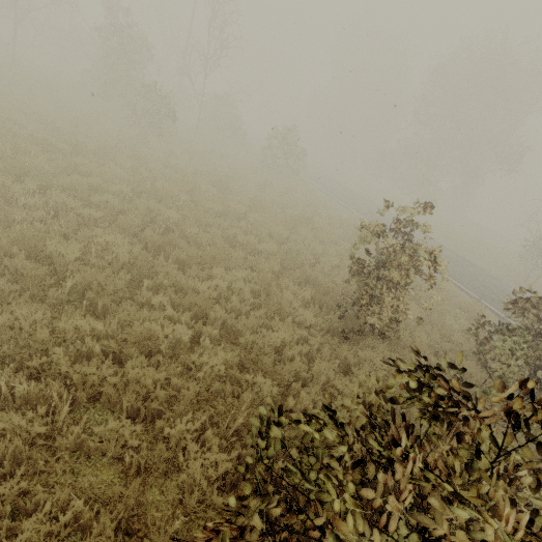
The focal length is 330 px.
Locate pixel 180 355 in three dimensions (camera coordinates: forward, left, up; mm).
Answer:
(5254, 1395, -1351)

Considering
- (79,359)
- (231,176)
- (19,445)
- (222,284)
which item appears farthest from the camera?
(231,176)

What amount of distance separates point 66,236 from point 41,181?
2.38 m

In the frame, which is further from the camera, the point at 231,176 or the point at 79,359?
the point at 231,176

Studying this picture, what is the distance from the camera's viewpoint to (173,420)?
4175 millimetres

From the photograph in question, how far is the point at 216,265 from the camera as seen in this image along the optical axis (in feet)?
25.8

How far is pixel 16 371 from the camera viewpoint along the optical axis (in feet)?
13.8

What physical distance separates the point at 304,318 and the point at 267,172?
16002mm

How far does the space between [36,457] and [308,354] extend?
4273 millimetres

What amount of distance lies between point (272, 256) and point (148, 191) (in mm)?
4139

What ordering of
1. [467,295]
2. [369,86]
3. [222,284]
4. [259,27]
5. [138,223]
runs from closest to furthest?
[222,284]
[138,223]
[467,295]
[369,86]
[259,27]

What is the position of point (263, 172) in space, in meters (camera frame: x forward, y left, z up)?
(21.07, 0.36, 6.05)

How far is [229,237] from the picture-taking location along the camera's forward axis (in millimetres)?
9849

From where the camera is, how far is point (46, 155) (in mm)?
10147

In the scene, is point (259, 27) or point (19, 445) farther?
point (259, 27)

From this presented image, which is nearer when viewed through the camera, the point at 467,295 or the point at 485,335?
the point at 485,335

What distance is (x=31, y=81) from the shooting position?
734 inches

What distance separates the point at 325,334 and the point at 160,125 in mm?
18425

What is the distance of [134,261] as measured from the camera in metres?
6.67

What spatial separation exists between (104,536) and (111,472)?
32.3 inches

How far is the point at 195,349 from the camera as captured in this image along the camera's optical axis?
17.3 ft
